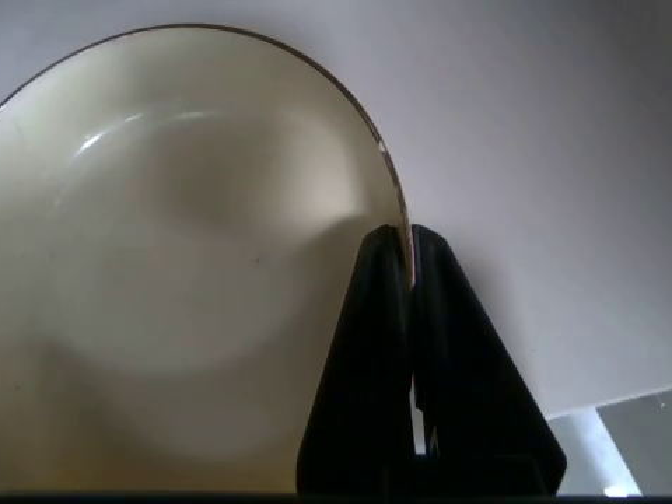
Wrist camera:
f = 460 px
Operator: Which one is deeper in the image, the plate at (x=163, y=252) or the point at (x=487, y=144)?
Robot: The plate at (x=163, y=252), by depth.
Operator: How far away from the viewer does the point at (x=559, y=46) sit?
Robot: Roughly 13.7cm.
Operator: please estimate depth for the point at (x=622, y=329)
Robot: 11.7cm from the camera.
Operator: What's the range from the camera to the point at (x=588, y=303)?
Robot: The camera is 12.0cm from the point at (x=588, y=303).
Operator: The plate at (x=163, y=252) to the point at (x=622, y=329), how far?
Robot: Best guess: 14.4cm.
